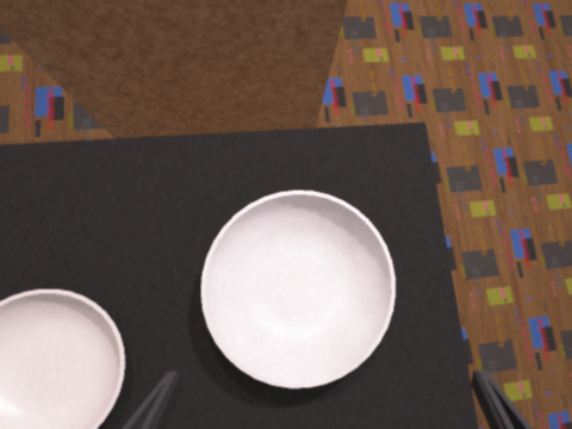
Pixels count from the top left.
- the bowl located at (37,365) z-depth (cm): 30.9
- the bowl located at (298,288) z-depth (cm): 35.0
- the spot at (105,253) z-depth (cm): 33.6
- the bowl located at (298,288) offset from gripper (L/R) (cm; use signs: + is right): -2.7
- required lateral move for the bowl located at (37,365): left
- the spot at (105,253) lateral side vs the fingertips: left
